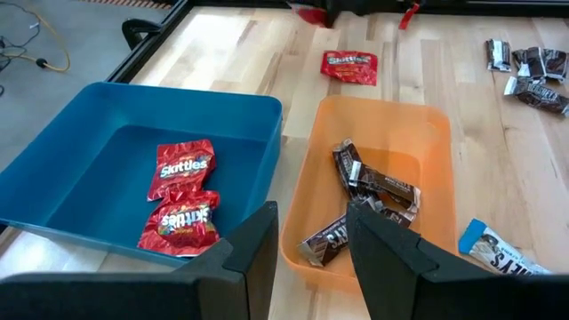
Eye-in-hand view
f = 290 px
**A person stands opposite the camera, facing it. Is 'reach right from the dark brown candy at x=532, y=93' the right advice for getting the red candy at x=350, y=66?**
yes

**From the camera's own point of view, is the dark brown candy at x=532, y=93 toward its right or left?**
right

